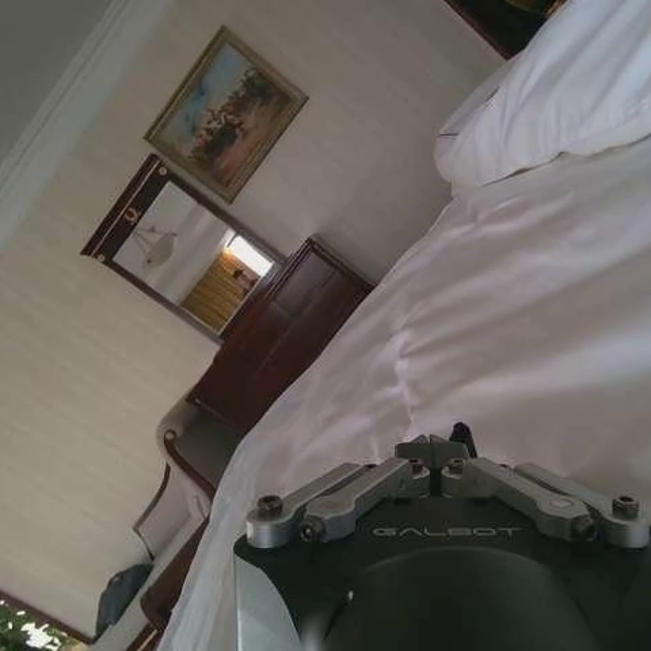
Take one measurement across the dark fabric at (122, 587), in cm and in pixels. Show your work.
Actual size ≈ 42.5 cm
Edges: (97, 625), (138, 565)
Size in pixels = √((138 - 97)² + (625 - 565)²) = 73 px
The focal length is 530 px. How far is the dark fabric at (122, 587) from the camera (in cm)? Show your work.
Distance from the camera = focal length × actual size / size in pixels = 530 × 42.5 / 73 = 308.6 cm
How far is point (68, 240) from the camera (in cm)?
318.2
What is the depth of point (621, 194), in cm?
48.5
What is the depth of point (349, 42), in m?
3.10
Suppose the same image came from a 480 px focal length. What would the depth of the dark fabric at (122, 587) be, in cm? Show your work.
Distance from the camera = focal length × actual size / size in pixels = 480 × 42.5 / 73 = 279.5 cm
